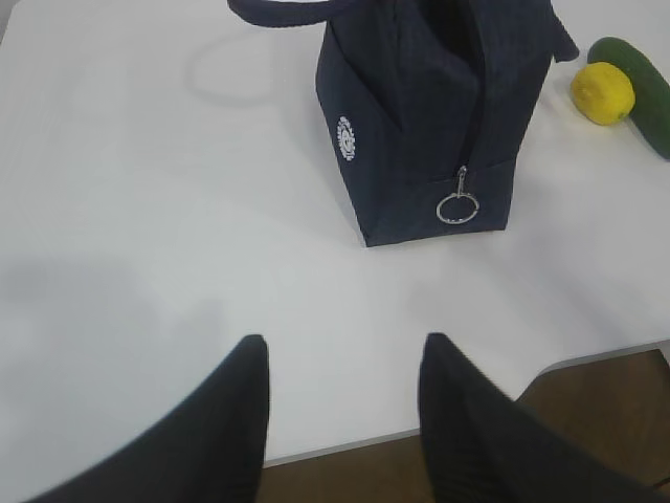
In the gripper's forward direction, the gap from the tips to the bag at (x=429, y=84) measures 8.5 in.
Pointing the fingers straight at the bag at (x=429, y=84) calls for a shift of 2.1 in to the right and 1.8 in up.
